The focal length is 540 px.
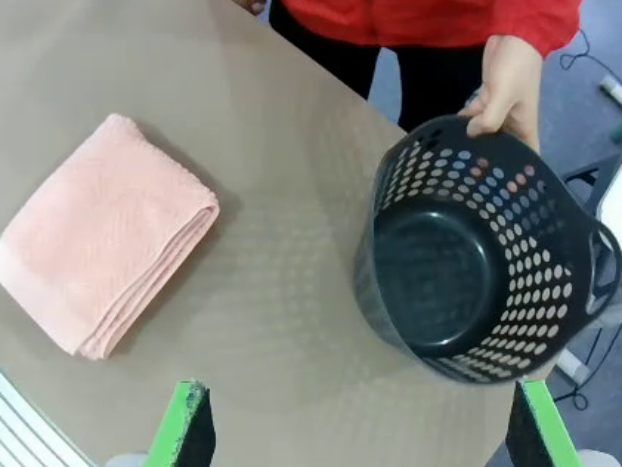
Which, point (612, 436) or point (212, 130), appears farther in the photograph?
point (612, 436)

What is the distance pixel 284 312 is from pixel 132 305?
186 mm

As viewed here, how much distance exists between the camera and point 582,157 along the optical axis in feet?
5.655

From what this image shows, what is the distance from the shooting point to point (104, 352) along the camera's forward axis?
0.589 metres

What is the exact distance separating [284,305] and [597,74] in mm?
1781

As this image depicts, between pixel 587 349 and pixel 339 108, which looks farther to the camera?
pixel 587 349

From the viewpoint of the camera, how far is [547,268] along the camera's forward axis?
0.581 meters

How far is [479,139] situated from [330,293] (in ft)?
0.855

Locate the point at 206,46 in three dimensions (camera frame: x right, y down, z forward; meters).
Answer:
(-0.154, -0.271, 0.737)

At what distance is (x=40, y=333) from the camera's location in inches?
24.71

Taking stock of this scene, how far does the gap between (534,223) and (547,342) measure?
142mm

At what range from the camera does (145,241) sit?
1.993 feet

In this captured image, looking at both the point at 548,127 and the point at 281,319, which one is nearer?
the point at 281,319

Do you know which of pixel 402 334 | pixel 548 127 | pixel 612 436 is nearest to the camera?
pixel 402 334

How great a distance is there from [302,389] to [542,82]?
63.87 inches

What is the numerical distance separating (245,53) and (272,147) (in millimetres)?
152

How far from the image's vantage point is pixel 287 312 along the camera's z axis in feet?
2.152

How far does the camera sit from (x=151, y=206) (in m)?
0.614

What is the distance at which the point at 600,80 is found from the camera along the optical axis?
181.3 cm

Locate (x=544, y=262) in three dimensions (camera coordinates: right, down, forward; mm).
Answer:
(273, 32, 587)

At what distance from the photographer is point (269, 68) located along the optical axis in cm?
73.3

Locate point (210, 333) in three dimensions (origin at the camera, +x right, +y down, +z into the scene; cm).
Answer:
(-12.4, 12.2, 64.4)

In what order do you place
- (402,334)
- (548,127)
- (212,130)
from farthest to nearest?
(548,127)
(212,130)
(402,334)
